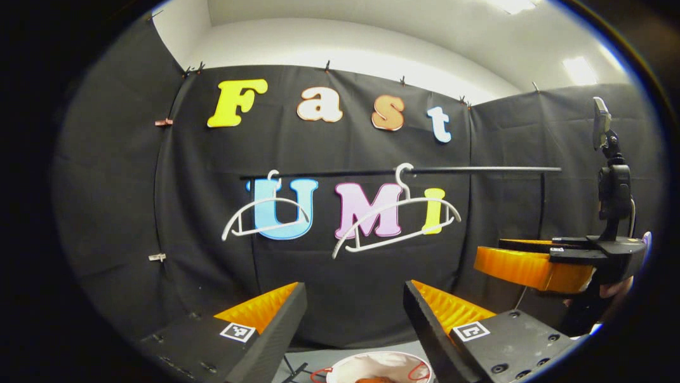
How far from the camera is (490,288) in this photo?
2.447 feet

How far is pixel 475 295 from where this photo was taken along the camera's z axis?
0.787 meters

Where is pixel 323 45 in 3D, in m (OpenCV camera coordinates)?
(-0.163, -1.330, 1.231)

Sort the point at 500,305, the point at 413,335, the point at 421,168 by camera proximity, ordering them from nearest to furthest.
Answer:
the point at 421,168 < the point at 500,305 < the point at 413,335

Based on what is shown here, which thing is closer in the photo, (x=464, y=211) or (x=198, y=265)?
(x=198, y=265)

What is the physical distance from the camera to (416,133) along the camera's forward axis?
3.481ft

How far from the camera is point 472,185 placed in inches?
41.65

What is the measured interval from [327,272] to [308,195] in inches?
17.15

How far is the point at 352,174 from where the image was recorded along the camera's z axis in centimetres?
50.1

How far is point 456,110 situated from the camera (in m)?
1.129

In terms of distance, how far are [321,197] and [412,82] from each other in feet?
3.558

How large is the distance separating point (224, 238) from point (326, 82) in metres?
1.008

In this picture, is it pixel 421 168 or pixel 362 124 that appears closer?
pixel 421 168

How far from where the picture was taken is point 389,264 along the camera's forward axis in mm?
987

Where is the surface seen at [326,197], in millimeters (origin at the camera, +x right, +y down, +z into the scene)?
(-62, 30, 938)

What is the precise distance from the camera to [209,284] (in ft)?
2.591

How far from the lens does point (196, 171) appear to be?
796 mm

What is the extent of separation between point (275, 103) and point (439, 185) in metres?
1.013

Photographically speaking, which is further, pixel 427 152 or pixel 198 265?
pixel 427 152

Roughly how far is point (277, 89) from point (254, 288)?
1.159 meters

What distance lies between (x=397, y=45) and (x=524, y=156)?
1741 millimetres

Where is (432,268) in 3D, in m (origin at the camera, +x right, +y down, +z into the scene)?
(0.533, 0.517, 1.016)

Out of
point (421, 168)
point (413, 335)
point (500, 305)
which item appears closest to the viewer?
point (421, 168)
